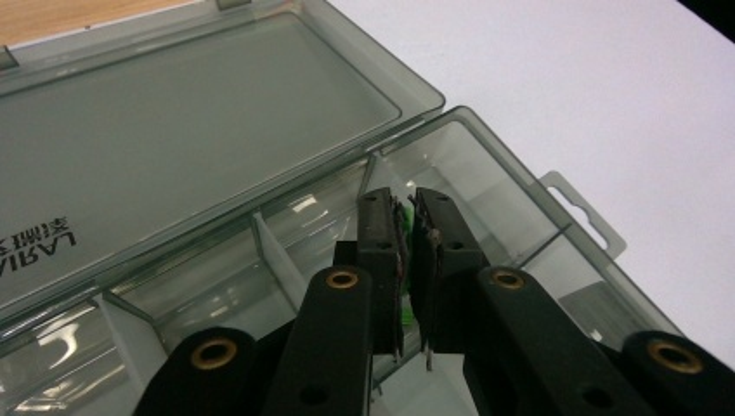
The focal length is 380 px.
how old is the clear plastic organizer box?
Can't tell its age from the photo.

Checking: how far is the lid at (x=174, y=148) from my camera right now, in cm?
About 16.1 centimeters

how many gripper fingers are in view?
There are two gripper fingers.

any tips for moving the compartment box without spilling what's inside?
Close and latch the lid first, then keep the box level while moving it.

